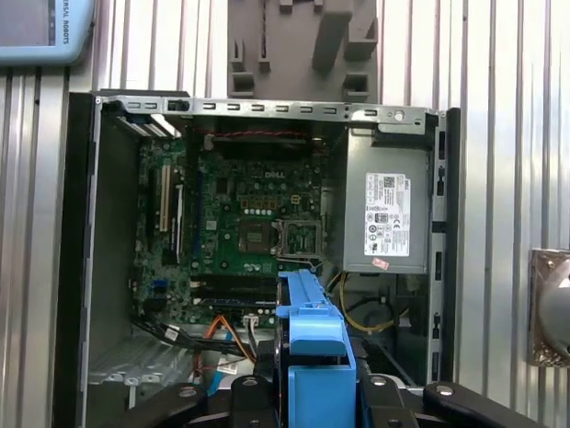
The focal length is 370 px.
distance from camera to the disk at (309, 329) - 12.3 cm
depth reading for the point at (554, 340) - 47.8 cm
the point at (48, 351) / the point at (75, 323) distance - 23.5 cm
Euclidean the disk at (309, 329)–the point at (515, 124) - 53.0 cm
